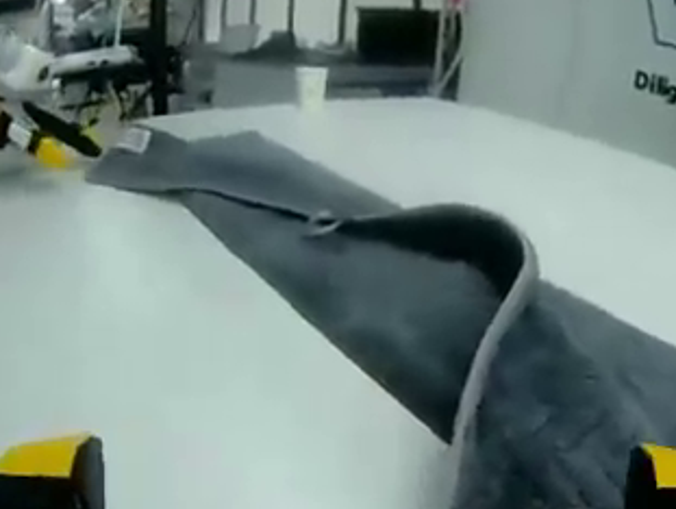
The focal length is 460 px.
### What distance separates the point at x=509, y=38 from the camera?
2.46 metres

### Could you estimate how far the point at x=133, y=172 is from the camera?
0.49 metres

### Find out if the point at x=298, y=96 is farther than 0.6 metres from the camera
Yes

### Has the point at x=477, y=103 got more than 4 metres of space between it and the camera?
No

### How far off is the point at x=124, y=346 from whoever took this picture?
0.24 metres

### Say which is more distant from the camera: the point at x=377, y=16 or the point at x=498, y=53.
The point at x=377, y=16

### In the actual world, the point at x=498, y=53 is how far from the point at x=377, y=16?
1.42 metres

